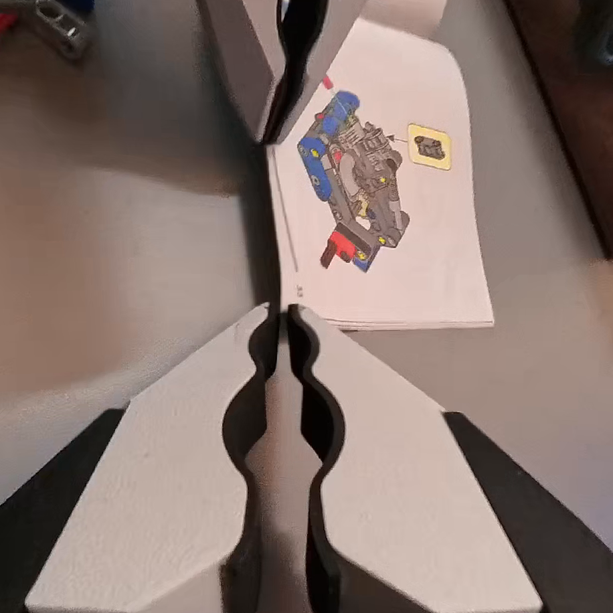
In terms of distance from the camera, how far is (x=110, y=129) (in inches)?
6.29

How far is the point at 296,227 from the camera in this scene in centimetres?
17.8

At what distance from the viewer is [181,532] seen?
6.9 centimetres

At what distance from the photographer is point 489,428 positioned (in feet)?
0.65

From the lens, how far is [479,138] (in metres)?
0.25

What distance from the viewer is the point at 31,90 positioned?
151mm

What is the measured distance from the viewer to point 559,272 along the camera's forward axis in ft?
0.82

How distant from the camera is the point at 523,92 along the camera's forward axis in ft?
0.93

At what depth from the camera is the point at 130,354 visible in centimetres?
14.0
